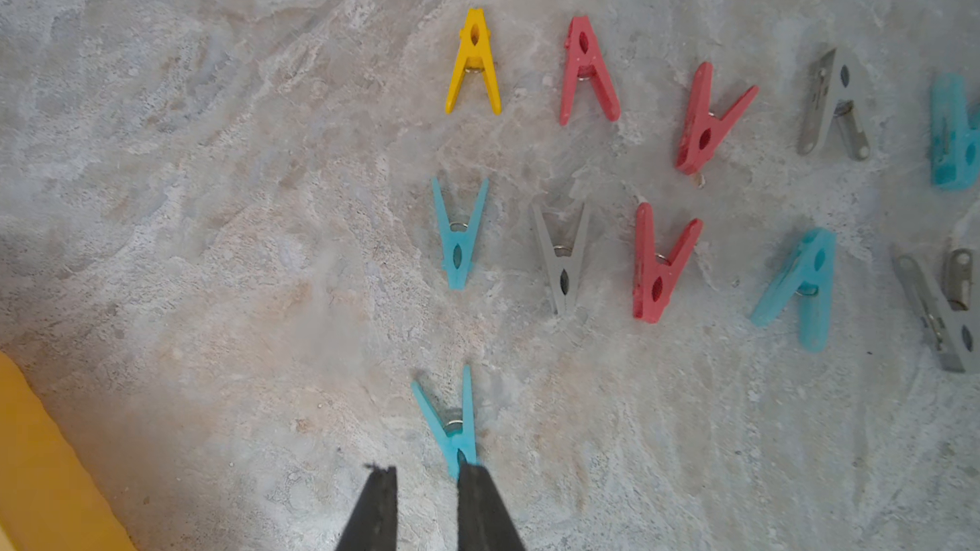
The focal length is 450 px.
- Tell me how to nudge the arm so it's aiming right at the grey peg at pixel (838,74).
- Right 21.0cm and up 5.0cm
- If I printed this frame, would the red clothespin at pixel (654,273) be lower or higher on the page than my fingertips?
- Higher
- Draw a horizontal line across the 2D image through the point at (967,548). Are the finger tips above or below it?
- Above
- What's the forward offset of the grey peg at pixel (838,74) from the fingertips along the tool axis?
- Approx. 18.0cm
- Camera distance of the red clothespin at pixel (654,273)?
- Approx. 22.4cm
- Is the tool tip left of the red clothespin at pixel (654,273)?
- Yes
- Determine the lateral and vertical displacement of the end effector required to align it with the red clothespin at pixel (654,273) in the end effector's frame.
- Right 11.1cm and down 3.1cm
